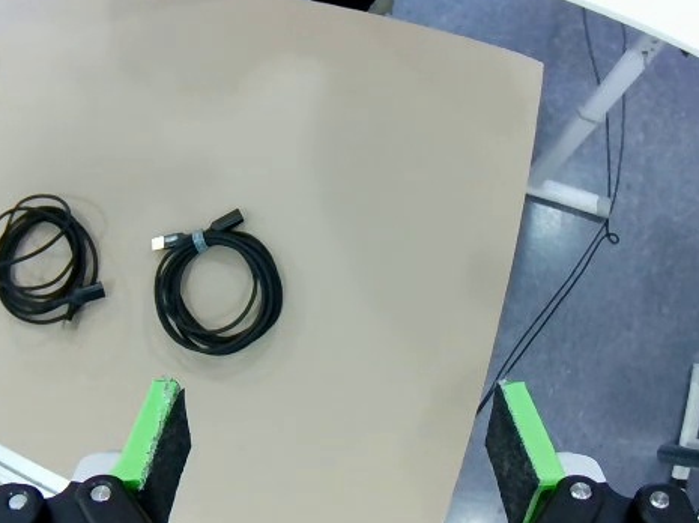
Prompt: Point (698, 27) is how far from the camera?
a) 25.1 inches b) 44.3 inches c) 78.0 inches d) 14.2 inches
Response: a) 25.1 inches

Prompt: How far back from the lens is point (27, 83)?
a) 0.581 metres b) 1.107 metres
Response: a) 0.581 metres

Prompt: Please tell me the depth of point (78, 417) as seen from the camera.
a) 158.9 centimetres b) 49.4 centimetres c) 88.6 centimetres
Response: b) 49.4 centimetres

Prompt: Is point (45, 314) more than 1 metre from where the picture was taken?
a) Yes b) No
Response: b) No

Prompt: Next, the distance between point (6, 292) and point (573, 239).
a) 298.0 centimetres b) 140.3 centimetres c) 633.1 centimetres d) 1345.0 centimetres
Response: b) 140.3 centimetres

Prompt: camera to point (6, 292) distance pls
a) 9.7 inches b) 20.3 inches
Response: b) 20.3 inches

